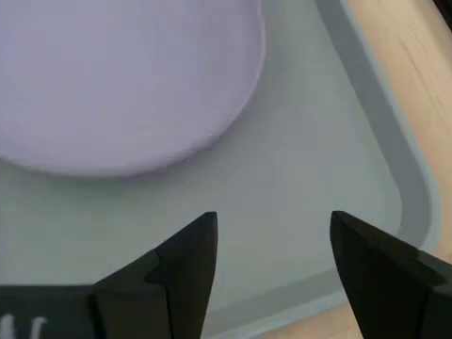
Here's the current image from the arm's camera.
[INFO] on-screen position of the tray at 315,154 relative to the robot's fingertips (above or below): above
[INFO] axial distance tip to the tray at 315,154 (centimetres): 15
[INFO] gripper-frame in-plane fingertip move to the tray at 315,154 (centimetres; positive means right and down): [5, 2]
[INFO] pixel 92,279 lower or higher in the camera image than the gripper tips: lower
